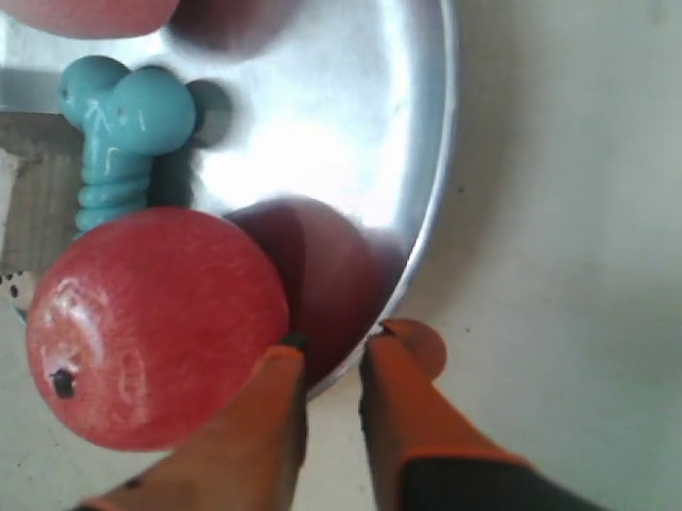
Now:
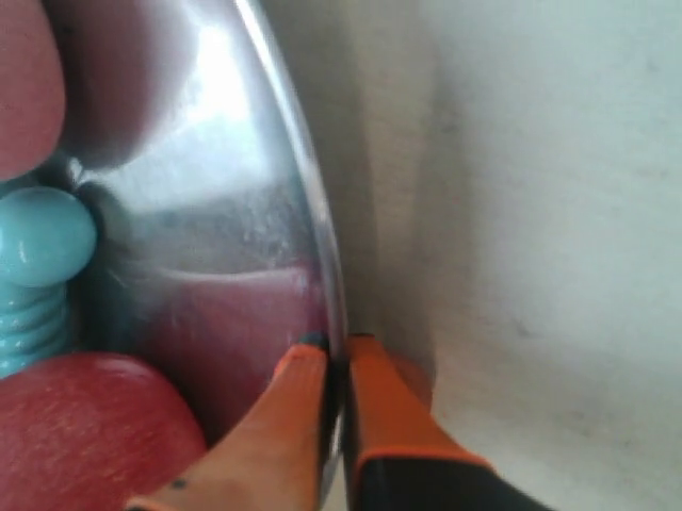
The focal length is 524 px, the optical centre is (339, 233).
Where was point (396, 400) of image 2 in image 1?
on the gripper
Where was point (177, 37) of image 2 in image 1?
out of view
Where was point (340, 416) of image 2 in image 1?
on the gripper
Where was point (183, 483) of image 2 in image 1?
on the gripper
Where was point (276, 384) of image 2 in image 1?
on the gripper
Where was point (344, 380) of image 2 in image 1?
on the gripper
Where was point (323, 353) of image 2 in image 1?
on the gripper
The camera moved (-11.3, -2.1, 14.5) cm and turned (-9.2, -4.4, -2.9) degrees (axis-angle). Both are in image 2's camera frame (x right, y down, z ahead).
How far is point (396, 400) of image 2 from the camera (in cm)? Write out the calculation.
Same point in image 1: it moves with the camera, so can't triangulate
Depth ≈ 8.7 cm
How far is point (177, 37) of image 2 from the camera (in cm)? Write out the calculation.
Same point in image 1: out of view, so can't triangulate
Depth ≈ 12.1 cm
